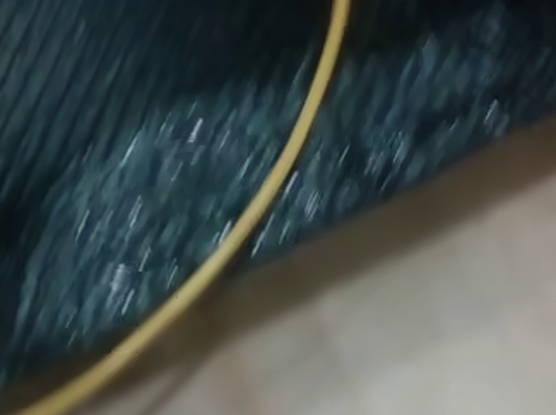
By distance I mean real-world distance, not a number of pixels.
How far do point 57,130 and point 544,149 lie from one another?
19.5 centimetres

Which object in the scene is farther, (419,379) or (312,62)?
(312,62)

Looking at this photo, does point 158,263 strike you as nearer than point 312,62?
Yes

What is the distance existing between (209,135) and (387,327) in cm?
10.3

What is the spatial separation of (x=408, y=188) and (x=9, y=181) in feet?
0.500

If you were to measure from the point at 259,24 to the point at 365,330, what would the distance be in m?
0.137

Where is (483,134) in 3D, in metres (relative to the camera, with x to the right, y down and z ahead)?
(0.081, -0.029, 0.412)

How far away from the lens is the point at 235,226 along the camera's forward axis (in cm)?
38.4

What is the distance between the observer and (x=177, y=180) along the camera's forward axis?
0.400m

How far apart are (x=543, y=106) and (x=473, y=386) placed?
0.387 ft

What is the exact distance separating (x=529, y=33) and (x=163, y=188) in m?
0.170

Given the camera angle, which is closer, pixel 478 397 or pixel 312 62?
pixel 478 397

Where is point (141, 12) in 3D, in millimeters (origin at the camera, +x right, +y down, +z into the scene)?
(-56, -80, 430)

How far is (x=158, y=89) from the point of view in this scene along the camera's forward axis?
1.376 feet

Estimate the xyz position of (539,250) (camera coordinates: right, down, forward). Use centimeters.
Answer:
(10.1, 1.7, 40.6)

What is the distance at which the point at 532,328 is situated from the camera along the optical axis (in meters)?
0.392

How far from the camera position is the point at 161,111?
416mm

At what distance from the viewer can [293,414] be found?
1.234ft

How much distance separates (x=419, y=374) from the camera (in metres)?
0.384

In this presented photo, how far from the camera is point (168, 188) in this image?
39.8cm

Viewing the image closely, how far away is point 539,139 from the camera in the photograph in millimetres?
426
